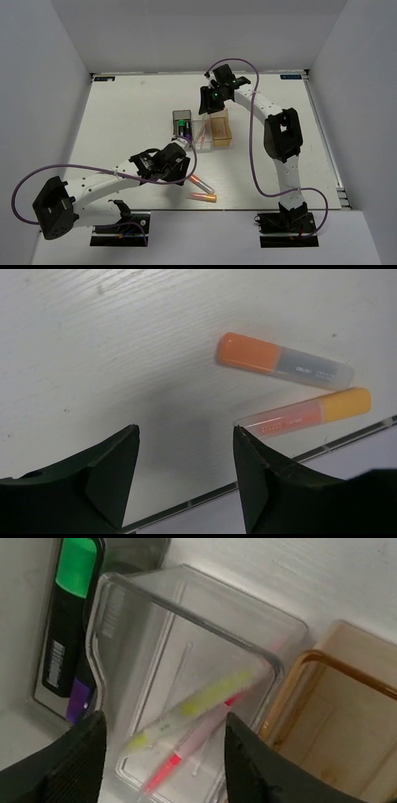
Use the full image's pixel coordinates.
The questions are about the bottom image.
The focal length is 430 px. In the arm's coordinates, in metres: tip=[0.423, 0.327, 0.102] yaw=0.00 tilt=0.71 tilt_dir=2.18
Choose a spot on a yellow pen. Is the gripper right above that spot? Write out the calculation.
Yellow pen: at (193, 705)
Where the gripper would land: (243, 659)
Gap right in the picture ≈ -0.029 m
Gap up in the picture ≈ -0.032 m
Picture right, in the arm's axes = (cos(yaw), sin(yaw)) = (cos(0.00), sin(0.00)) = (1.000, 0.000)
Picture up, in the arm's axes = (-sin(yaw), cos(yaw)) = (0.000, 1.000)
Move = gap right × picture right + gap up × picture up = -0.029 × (1.000, 0.000) + (-0.032) × (0.000, 1.000) = (-0.029, -0.032) m
Goal = tip + move = (0.423, 0.327) + (-0.029, -0.032) = (0.394, 0.295) m
Distance to move = √((-0.029)² + (-0.032)²) = 0.043 m
Lined up (within 0.02 m)? 0.043 ≥ 0.02, so no
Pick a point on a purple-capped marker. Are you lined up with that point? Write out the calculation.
Purple-capped marker: at (79, 698)
Where the gripper would land: (243, 659)
Gap right in the picture ≈ -0.095 m
Gap up in the picture ≈ -0.032 m
Picture right, in the arm's axes = (cos(yaw), sin(yaw)) = (cos(0.00), sin(0.00)) = (1.000, 0.000)
Picture up, in the arm's axes = (-sin(yaw), cos(yaw)) = (0.000, 1.000)
Move = gap right × picture right + gap up × picture up = -0.095 × (1.000, 0.000) + (-0.032) × (0.000, 1.000) = (-0.095, -0.032) m
Goal = tip + move = (0.423, 0.327) + (-0.095, -0.032) = (0.328, 0.295) m
Distance to move = √((-0.095)² + (-0.032)²) = 0.100 m
Lined up (within 0.02 m)? 0.100 ≥ 0.02, so no
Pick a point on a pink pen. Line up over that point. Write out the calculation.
Pink pen: at (182, 756)
Where the gripper would land: (243, 659)
Gap right in the picture ≈ -0.037 m
Gap up in the picture ≈ -0.067 m
Picture right, in the arm's axes = (cos(yaw), sin(yaw)) = (cos(0.00), sin(0.00)) = (1.000, 0.000)
Picture up, in the arm's axes = (-sin(yaw), cos(yaw)) = (0.000, 1.000)
Move = gap right × picture right + gap up × picture up = -0.037 × (1.000, 0.000) + (-0.067) × (0.000, 1.000) = (-0.037, -0.067) m
Goal = tip + move = (0.423, 0.327) + (-0.037, -0.067) = (0.386, 0.260) m
Distance to move = √((-0.037)² + (-0.067)²) = 0.077 m
Lined up before the move (within 0.02 m)? 0.077 ≥ 0.02, so no
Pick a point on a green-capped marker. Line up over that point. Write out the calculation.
Green-capped marker: at (76, 564)
Where the gripper would land: (243, 659)
Gap right in the picture ≈ -0.090 m
Gap up in the picture ≈ 0.046 m
Picture right, in the arm's axes = (cos(yaw), sin(yaw)) = (cos(0.00), sin(0.00)) = (1.000, 0.000)
Picture up, in the arm's axes = (-sin(yaw), cos(yaw)) = (0.000, 1.000)
Move = gap right × picture right + gap up × picture up = -0.090 × (1.000, 0.000) + 0.046 × (0.000, 1.000) = (-0.090, 0.046) m
Goal = tip + move = (0.423, 0.327) + (-0.090, 0.046) = (0.333, 0.373) m
Distance to move = √((-0.090)² + 0.046²) = 0.101 m
Lined up before the move (within 0.02 m)? 0.101 ≥ 0.02, so no
